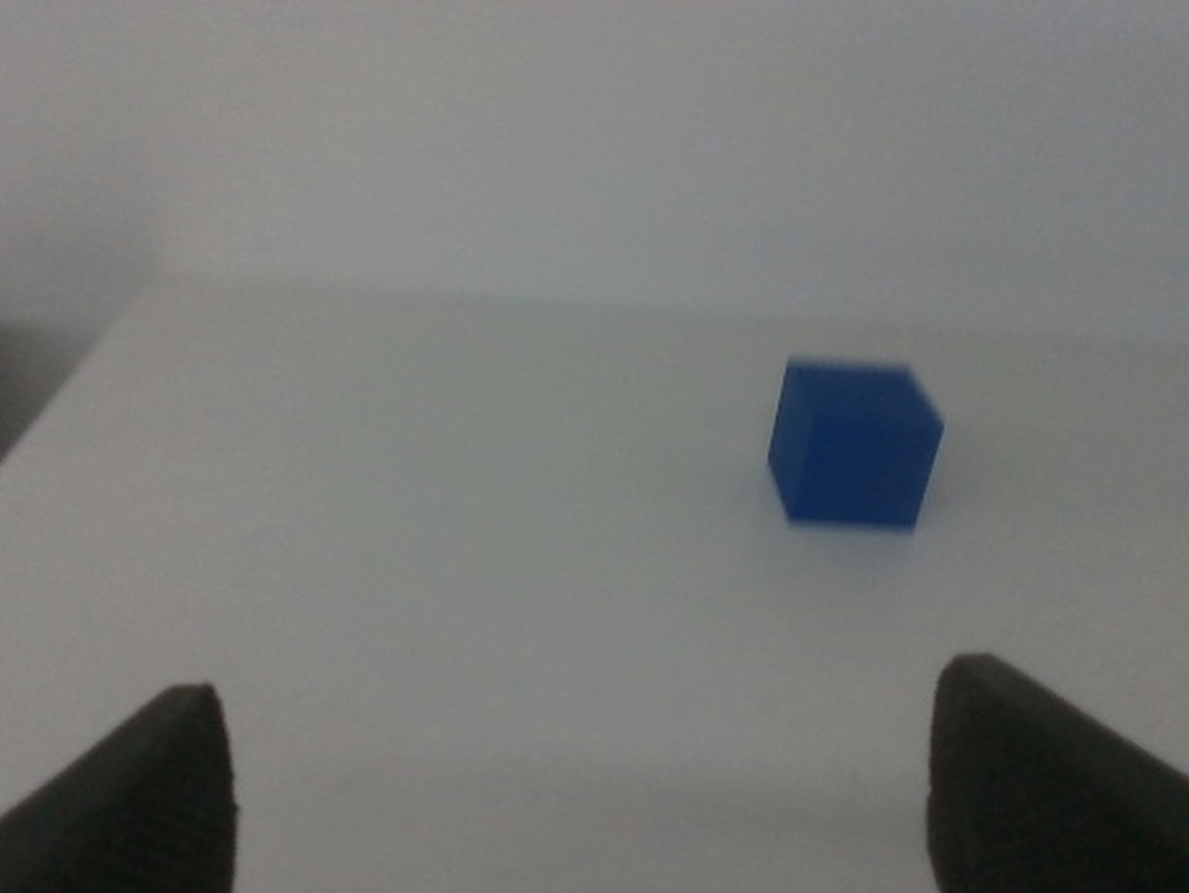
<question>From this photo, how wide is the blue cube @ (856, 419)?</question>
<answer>approx. 67 mm</answer>
